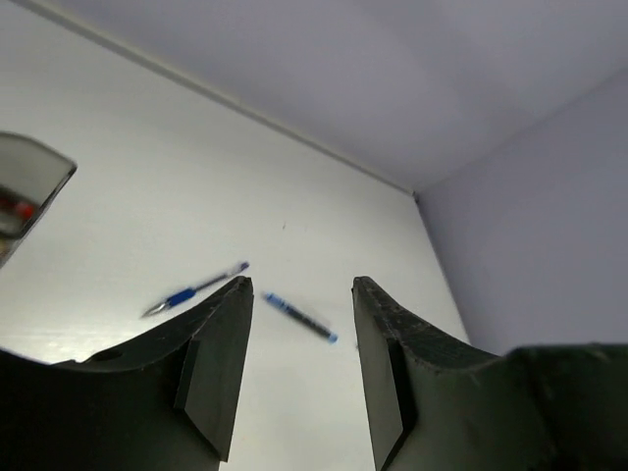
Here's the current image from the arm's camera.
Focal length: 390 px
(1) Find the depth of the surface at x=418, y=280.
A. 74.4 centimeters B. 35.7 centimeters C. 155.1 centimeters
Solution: A
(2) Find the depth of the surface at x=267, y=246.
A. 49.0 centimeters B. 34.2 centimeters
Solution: A
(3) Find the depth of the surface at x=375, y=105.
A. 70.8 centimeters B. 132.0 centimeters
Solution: A
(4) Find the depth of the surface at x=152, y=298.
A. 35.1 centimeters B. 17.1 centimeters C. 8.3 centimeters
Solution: A
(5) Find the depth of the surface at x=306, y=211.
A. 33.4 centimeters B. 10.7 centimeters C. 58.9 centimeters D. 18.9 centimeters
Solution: C
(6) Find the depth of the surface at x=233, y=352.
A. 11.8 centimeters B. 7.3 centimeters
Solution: A
